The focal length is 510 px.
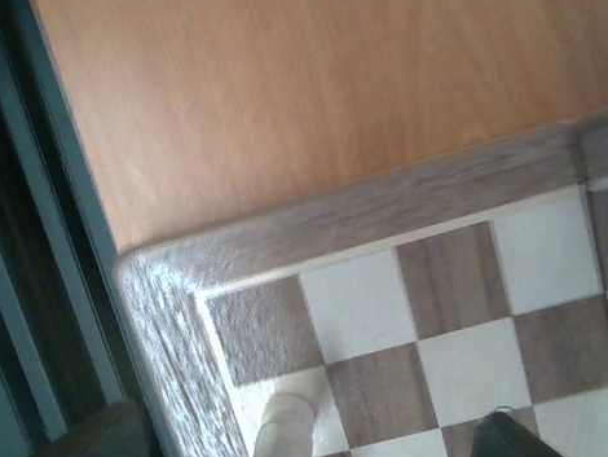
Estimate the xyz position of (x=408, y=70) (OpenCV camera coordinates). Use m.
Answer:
(0.034, -0.052, 0.170)

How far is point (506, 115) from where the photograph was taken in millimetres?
170

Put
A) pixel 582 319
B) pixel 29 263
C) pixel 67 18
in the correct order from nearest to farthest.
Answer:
pixel 582 319
pixel 67 18
pixel 29 263

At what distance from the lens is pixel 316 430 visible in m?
0.161

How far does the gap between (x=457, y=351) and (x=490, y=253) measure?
32 mm

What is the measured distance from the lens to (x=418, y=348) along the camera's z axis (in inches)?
6.13

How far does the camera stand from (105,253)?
0.205 metres

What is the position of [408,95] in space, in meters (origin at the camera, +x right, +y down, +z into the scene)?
(0.035, -0.044, 0.171)

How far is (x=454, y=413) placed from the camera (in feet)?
0.517

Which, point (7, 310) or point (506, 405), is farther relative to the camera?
point (7, 310)

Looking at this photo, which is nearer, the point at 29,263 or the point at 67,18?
the point at 67,18

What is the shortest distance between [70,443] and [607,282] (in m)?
0.149

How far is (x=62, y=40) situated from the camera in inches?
6.85

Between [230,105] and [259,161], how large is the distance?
0.82 inches

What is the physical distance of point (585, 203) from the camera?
0.147m

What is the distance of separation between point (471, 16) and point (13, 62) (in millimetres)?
169

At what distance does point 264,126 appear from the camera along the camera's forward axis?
0.175 meters

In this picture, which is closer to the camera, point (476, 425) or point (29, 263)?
point (476, 425)

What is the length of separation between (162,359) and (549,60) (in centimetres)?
15.9

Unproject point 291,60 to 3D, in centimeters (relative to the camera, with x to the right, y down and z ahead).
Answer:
(-0.4, -5.6, 17.2)

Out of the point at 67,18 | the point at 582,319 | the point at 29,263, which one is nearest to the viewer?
the point at 582,319

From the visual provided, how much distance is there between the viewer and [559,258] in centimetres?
15.0

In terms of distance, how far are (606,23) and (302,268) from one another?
126 mm
